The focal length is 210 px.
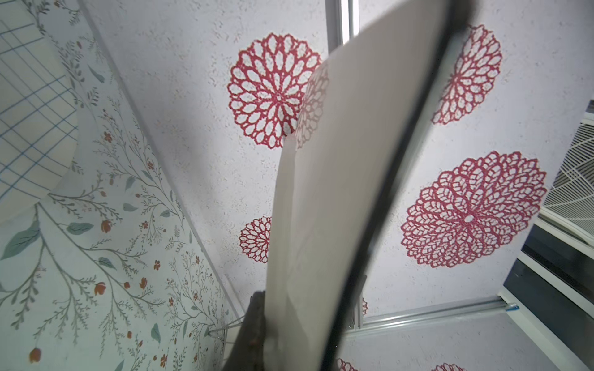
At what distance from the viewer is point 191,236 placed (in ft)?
1.66

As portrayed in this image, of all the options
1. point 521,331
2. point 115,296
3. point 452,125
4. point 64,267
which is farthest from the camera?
point 521,331

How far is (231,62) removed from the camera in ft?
1.31

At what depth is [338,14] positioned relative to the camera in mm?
357

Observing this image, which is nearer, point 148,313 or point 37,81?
point 37,81

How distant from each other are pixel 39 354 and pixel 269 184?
1.371 feet

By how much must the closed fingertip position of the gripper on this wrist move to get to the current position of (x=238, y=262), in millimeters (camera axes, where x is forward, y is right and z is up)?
(556, -126, -178)

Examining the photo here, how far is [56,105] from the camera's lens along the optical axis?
24.8cm

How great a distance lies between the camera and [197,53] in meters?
0.39

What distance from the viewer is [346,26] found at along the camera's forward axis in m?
0.35

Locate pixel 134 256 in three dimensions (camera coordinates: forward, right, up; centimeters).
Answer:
(32.7, -22.6, -10.7)

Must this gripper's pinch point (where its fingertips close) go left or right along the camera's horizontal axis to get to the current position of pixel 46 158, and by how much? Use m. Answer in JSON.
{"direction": "left", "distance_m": 0.253}

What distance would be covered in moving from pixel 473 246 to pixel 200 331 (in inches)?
32.03

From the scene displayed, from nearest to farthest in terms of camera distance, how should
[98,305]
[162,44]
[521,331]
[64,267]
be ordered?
1. [64,267]
2. [98,305]
3. [162,44]
4. [521,331]

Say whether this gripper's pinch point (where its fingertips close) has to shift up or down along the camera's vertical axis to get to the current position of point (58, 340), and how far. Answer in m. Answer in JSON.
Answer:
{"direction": "down", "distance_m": 0.099}

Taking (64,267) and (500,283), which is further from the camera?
(500,283)

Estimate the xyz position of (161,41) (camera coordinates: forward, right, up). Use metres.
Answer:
(0.378, -0.212, 0.243)

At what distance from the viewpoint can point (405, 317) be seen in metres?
0.79

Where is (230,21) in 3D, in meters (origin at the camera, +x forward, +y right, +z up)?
(0.370, -0.086, 0.271)

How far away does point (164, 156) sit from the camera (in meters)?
0.47

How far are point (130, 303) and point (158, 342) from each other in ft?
0.30

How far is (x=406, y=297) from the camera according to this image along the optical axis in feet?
2.50

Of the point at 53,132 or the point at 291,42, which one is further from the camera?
the point at 291,42

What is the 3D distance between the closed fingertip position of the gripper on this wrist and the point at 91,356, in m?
0.29

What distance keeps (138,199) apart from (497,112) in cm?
75.0

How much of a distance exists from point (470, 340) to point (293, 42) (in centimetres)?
103.4

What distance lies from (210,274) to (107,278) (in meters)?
0.31
